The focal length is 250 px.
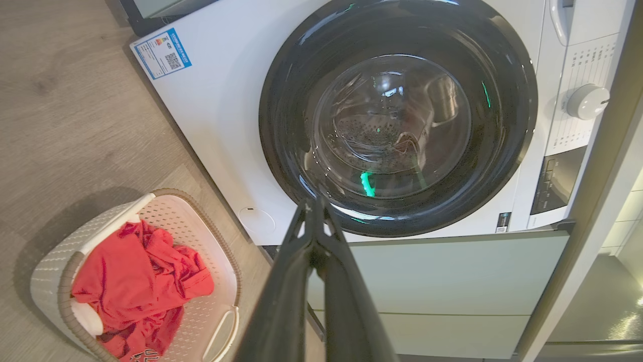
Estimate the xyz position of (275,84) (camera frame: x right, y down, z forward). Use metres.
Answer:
(-0.078, -0.153, 0.421)

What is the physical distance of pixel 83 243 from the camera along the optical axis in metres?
0.273

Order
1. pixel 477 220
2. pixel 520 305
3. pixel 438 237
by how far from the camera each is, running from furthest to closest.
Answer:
pixel 520 305
pixel 438 237
pixel 477 220

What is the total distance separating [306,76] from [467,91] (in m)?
0.265

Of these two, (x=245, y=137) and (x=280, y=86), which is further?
(x=245, y=137)

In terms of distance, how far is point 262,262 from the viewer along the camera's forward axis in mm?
861

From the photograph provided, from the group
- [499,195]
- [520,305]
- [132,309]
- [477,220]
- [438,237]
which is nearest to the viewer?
[132,309]

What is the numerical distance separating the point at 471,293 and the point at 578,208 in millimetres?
407

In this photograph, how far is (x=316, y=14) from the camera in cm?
35.2

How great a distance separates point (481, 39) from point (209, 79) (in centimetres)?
46.1

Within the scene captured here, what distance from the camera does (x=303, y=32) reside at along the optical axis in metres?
0.367

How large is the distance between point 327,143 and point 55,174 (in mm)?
457

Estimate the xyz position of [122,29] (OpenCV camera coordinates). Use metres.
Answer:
(-0.412, -0.300, 0.490)

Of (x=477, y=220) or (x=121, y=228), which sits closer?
(x=121, y=228)

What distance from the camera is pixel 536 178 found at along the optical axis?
1.493ft

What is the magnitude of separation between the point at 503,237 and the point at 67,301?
0.791 m

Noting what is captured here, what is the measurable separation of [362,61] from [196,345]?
1.893ft

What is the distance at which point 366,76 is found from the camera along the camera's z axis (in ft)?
1.415

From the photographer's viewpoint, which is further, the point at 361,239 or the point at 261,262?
the point at 261,262

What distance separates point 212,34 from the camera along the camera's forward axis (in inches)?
16.63

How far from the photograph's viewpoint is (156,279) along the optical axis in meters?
0.423

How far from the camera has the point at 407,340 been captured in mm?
1068

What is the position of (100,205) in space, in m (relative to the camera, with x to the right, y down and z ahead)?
(-0.385, 0.057, 0.417)
